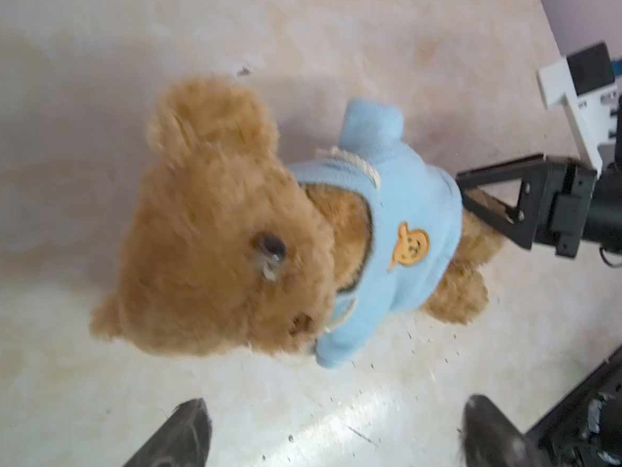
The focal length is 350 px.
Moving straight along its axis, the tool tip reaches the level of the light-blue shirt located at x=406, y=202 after 15.9 centimetres.
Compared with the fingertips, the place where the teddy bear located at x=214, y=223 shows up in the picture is higher.
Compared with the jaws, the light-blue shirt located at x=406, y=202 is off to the right.
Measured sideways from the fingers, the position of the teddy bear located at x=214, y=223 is 4.7 centimetres to the left.
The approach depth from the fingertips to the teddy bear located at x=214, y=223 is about 7.1 centimetres.
